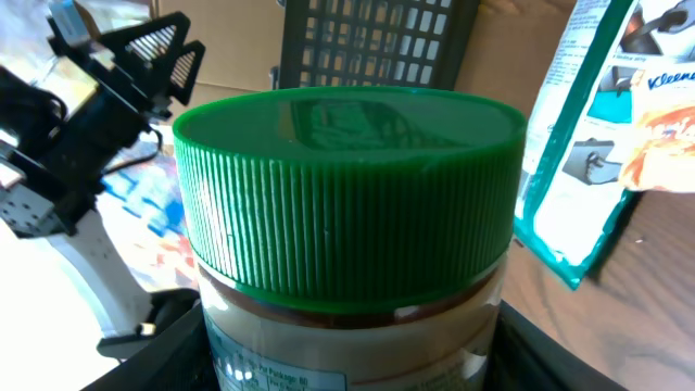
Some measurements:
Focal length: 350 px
I'm aiming for the green packet: left or right from here? right
how far do the fingers have to go forward to get to the green packet
Answer in centimetres. 17.8
please estimate depth for the green lid
Answer in centimetres. 4.9
